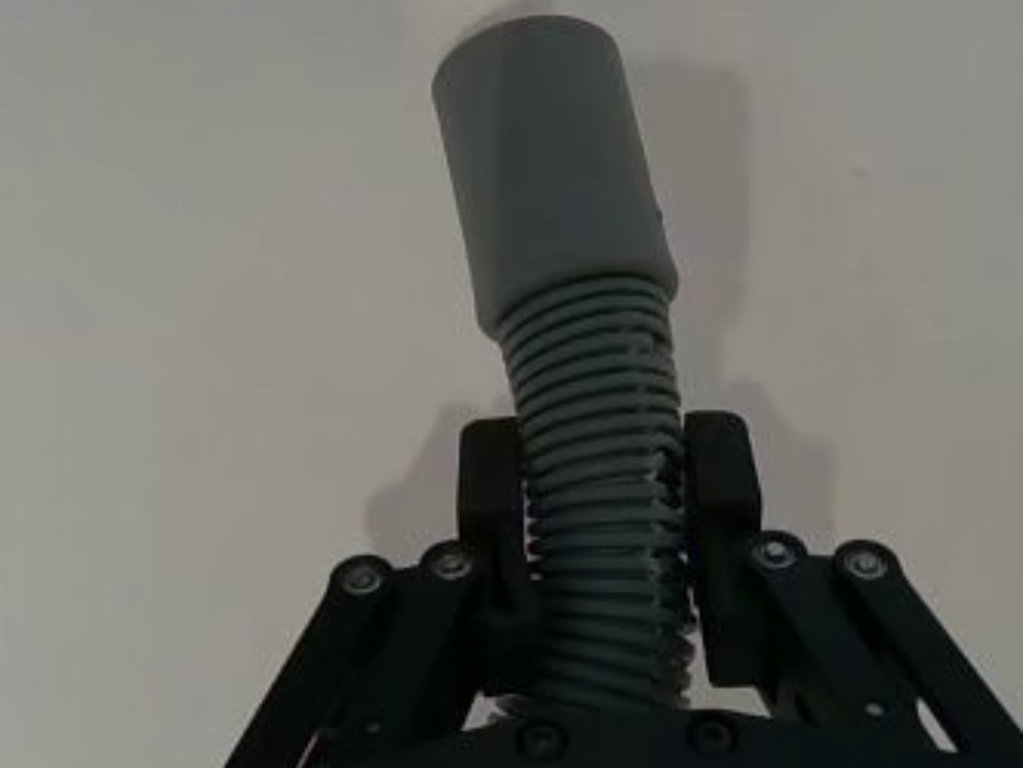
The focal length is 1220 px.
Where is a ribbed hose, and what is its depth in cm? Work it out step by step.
Pixel: (590, 350)
Endpoints: (529, 501), (680, 488)
Size in the image = √((680 − 529)² + (501 − 488)²) = 152 px
Physical size ≈ 2.0 cm
Depth = focal length × physical size ÷ size in the image = 1220 × 2.0 ÷ 152 = 16.1 cm
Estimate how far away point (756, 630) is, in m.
0.149
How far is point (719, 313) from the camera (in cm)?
26.3
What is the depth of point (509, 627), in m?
0.151
